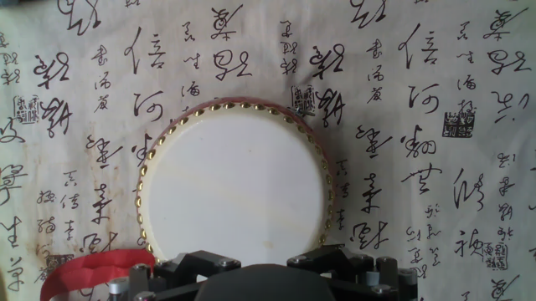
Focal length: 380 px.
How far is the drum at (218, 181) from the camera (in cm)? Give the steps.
Actual span: about 15.6 cm
Opposite edges: (138, 181), (332, 181)
Span in pixels = 332 - 138 = 194 px
Depth = focal length * actual span / span in pixels = 380 * 15.6 / 194 = 30.6 cm
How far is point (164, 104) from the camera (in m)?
0.404
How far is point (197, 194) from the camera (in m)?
0.295
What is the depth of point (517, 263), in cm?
41.8
